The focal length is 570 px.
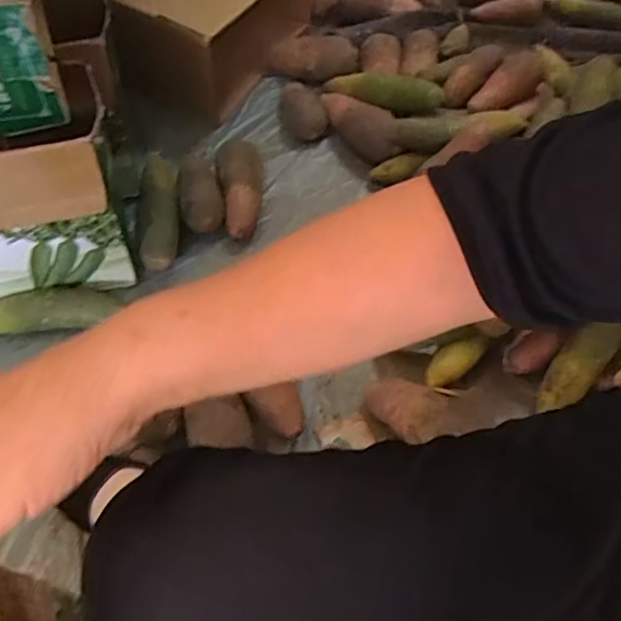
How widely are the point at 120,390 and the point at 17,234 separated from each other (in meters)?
0.547

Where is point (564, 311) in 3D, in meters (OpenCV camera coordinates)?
(0.115, 0.001, 0.257)

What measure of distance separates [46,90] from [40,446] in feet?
1.501

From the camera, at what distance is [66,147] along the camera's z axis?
1.944 ft

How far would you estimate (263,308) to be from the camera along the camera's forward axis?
0.239 metres

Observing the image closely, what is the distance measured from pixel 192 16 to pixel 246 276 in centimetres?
92.4

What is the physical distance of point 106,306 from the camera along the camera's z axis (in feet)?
2.545

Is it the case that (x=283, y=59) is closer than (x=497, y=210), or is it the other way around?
(x=497, y=210)

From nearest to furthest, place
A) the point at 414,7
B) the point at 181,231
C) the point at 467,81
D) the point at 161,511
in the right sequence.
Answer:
1. the point at 161,511
2. the point at 181,231
3. the point at 467,81
4. the point at 414,7

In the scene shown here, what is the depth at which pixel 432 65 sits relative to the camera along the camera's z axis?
1022mm

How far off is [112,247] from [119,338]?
0.574 metres

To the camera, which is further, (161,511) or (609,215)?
(161,511)

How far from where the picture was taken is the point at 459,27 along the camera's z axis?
1.156m

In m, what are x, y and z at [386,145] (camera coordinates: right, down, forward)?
(0.124, -0.270, 0.931)

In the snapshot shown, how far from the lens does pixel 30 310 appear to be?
75.1 centimetres

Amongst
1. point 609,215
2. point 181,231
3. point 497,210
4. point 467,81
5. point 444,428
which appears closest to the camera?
point 609,215

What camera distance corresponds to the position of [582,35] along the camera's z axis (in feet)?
3.823

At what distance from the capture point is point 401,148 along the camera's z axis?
925 mm

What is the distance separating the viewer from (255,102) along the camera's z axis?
1056 mm

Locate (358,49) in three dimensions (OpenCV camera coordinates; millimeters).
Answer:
(88, -476, 1035)

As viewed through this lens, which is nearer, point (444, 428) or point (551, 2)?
point (444, 428)

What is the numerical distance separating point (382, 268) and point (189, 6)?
966mm

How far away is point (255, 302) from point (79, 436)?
0.086m
